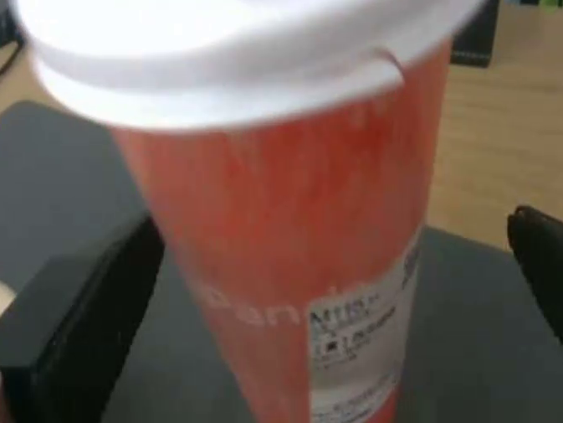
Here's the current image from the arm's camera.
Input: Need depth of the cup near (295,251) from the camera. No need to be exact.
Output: 8 centimeters
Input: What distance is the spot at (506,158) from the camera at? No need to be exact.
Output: 27 centimeters
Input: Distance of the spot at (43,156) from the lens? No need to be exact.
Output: 37 centimeters
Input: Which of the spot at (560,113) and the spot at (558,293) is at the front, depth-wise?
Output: the spot at (558,293)
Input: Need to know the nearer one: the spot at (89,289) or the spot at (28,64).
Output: the spot at (89,289)
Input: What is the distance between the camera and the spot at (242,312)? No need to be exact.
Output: 9 centimeters
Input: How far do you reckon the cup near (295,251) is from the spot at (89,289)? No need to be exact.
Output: 5 centimeters
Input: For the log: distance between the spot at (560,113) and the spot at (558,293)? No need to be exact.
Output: 25 centimeters
